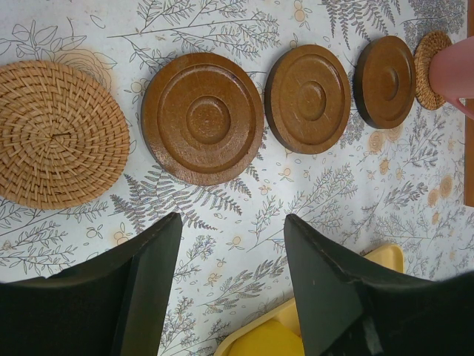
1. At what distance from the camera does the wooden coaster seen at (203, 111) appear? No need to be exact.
Roughly 10 in
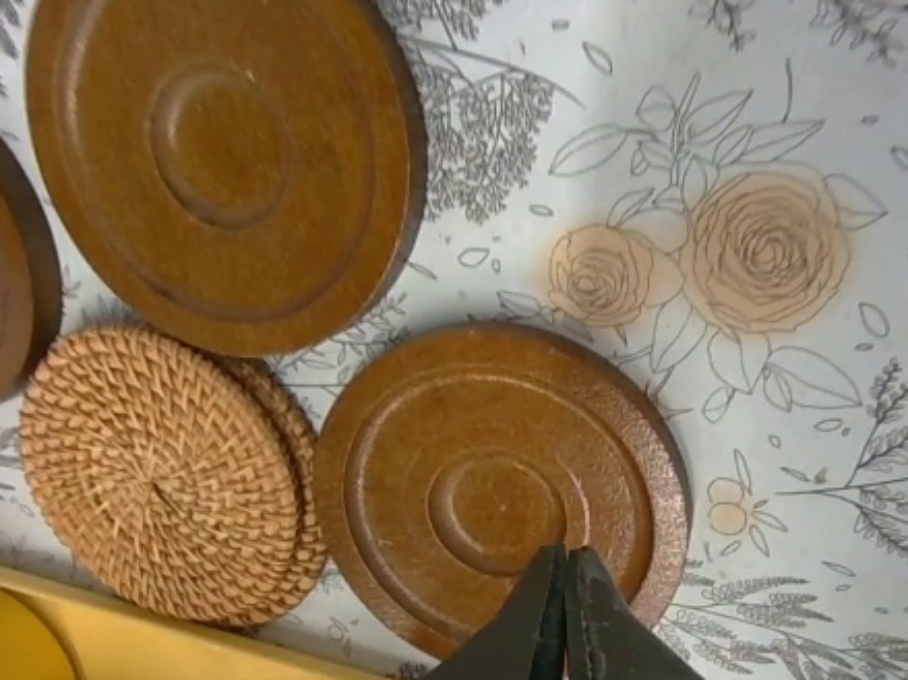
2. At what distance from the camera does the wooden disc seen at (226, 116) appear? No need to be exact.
Roughly 8 in
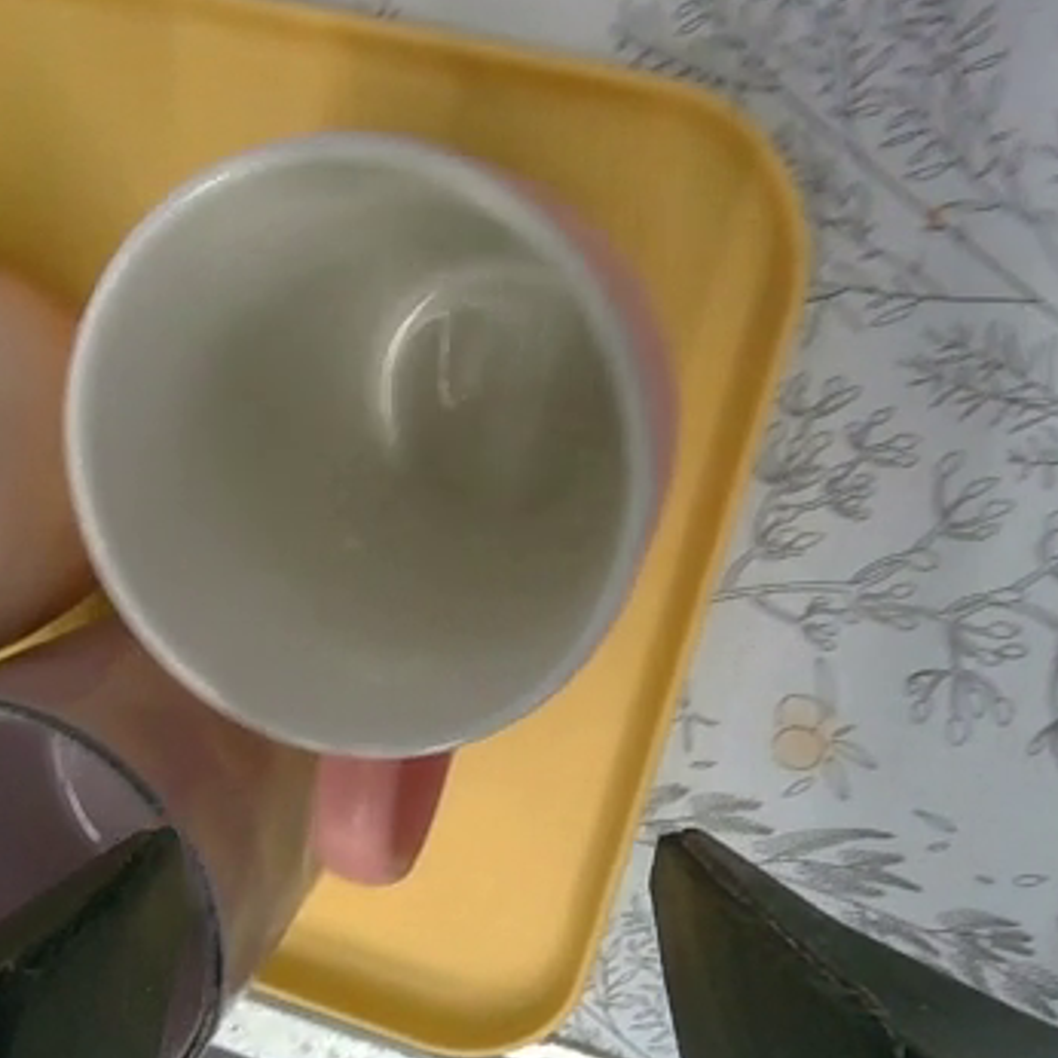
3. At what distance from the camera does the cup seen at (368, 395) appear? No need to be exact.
Roughly 9 in
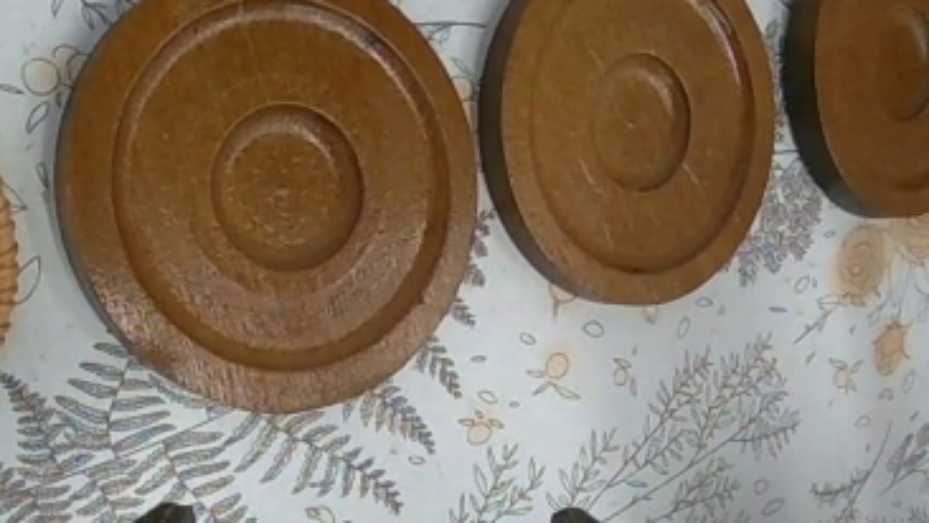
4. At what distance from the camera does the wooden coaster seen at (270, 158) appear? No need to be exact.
Roughly 10 in
